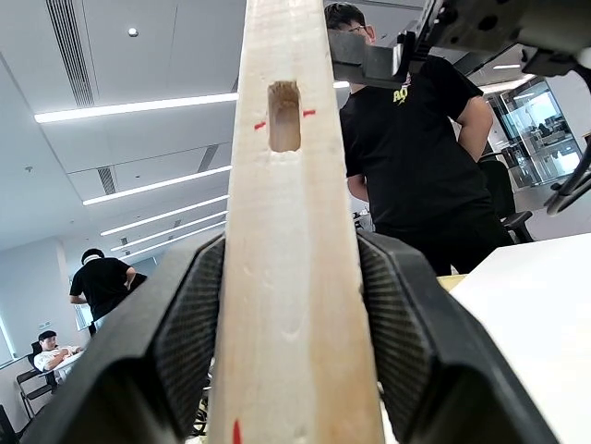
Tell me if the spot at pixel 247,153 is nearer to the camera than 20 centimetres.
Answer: yes
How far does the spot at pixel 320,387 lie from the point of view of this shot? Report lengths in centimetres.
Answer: It's roughly 6.4 centimetres from the lens.
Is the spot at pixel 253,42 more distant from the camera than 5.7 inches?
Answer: no
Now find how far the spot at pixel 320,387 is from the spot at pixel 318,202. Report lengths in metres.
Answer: I'd say 0.047 metres.
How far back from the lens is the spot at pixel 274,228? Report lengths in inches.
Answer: 3.1 inches, roughly.
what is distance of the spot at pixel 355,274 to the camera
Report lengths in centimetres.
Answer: Approximately 7.3 centimetres.
